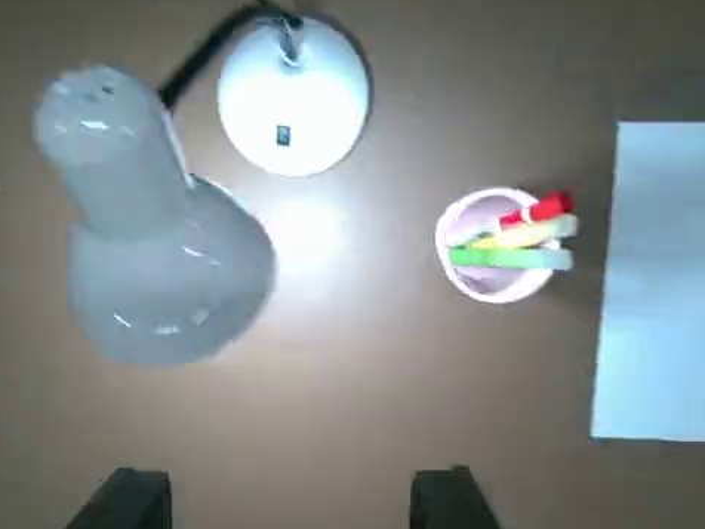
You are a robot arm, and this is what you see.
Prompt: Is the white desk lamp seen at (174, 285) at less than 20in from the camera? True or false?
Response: true

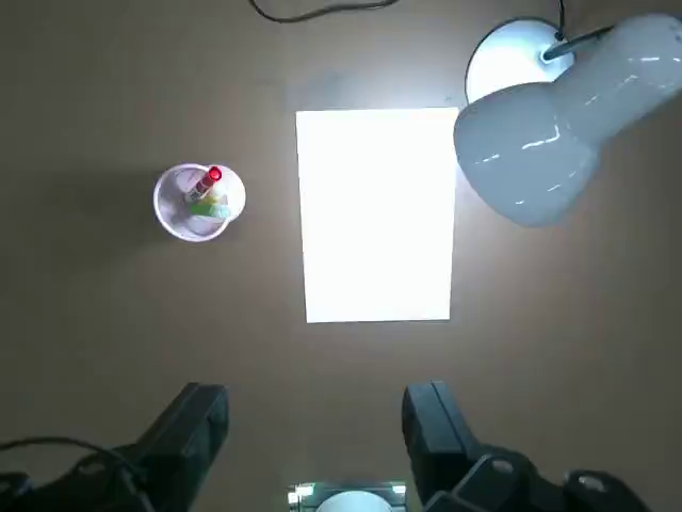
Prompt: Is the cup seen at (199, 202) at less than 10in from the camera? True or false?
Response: false

